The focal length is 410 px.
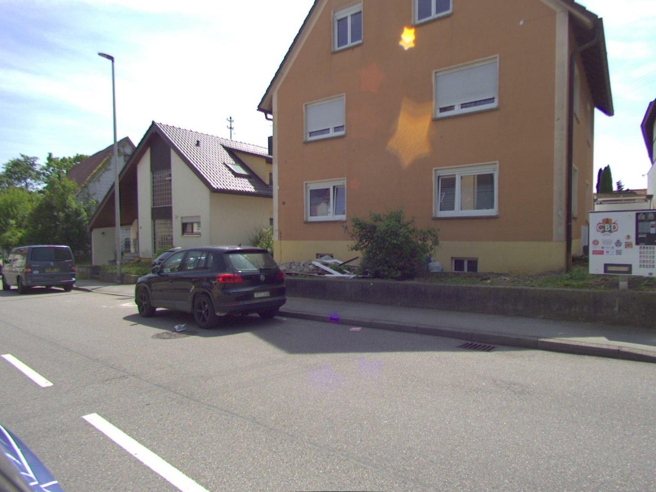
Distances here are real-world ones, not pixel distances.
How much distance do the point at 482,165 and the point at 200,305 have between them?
26.5 feet

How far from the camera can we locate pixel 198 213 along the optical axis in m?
21.3

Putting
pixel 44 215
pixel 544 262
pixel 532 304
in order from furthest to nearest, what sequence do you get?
pixel 44 215 > pixel 544 262 > pixel 532 304

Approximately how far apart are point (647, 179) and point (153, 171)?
2660cm

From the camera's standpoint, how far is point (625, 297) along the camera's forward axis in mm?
6472

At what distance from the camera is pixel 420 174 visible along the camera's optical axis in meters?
12.1

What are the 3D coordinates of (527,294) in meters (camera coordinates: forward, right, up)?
(7.49, 3.70, -0.88)

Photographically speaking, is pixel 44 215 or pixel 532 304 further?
pixel 44 215

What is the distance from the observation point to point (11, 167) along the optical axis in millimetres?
70844

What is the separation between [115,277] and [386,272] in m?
14.7

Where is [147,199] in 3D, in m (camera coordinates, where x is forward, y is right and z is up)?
(24.49, -10.62, 2.65)

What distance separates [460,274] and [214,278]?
620cm

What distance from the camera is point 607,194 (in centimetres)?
1775

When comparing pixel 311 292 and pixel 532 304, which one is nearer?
pixel 532 304

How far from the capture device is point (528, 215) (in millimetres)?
10387

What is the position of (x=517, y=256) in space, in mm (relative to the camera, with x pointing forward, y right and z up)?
(10595, 4968, -279)

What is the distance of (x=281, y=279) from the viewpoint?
29.0ft

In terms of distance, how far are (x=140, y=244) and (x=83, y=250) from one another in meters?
10.8

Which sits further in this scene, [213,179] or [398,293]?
[213,179]

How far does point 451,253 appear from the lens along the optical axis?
11658 mm

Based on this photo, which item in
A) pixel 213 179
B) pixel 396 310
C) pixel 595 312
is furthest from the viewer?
pixel 213 179

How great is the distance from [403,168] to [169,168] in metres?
15.7

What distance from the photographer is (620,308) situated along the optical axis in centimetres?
652
